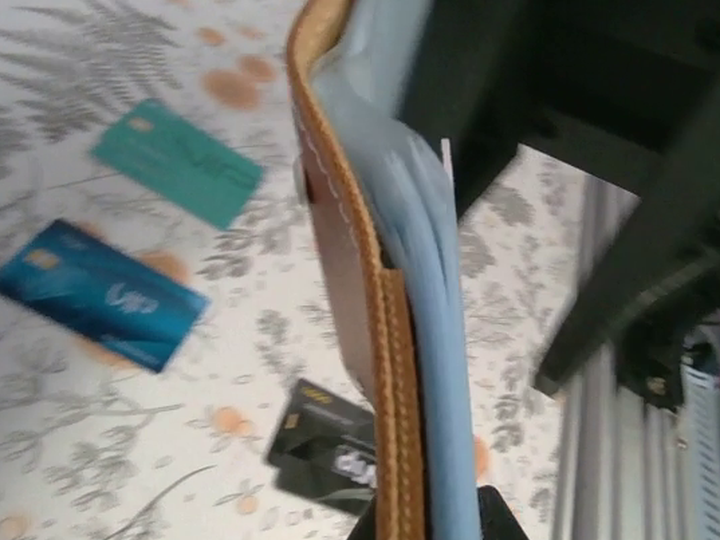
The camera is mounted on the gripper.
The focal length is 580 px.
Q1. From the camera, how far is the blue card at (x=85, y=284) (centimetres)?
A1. 28.1 cm.

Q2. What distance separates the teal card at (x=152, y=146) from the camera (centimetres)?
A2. 34.7 cm.

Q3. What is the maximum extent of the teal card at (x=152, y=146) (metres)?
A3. 0.087 m.

